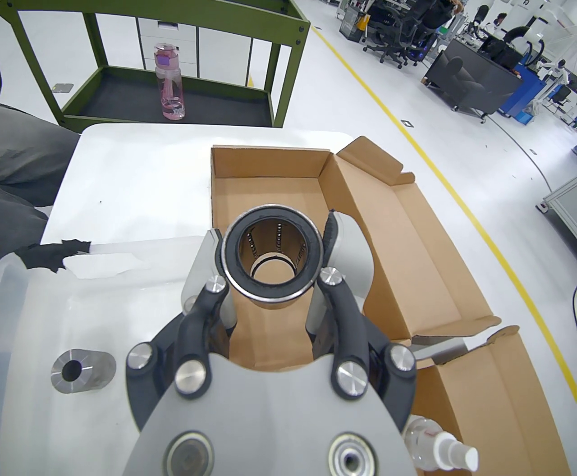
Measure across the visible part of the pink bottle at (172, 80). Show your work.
Actual size ≈ 7.4 cm
Edges: (158, 83), (181, 79)
Size in pixels = √((181 − 158)² + (83 − 79)²) = 23 px
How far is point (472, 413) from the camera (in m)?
0.22
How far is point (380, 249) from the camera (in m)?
0.30
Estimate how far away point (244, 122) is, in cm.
80.2
